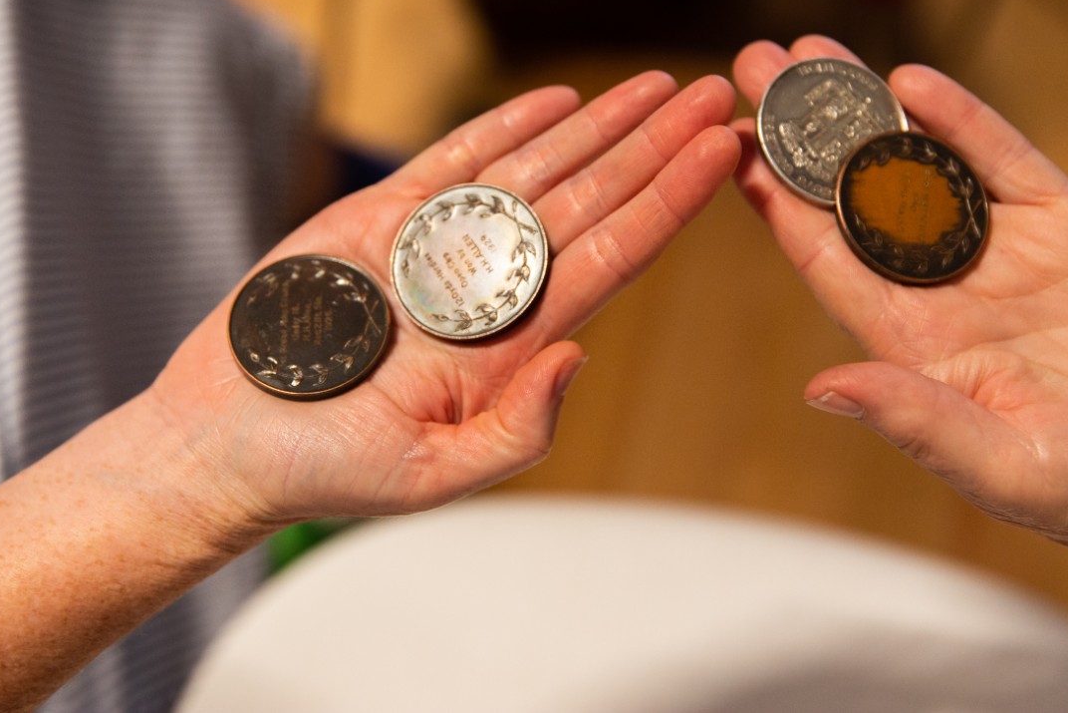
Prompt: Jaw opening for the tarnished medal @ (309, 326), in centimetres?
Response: Probably around 4 cm.

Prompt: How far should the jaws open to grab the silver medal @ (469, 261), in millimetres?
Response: 45 mm

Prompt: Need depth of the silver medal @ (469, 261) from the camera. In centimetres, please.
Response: It's roughly 36 cm from the lens.

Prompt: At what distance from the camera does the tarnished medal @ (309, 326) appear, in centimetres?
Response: 35 cm or so.

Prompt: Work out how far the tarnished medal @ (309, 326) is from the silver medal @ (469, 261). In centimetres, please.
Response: My estimate is 5 cm.

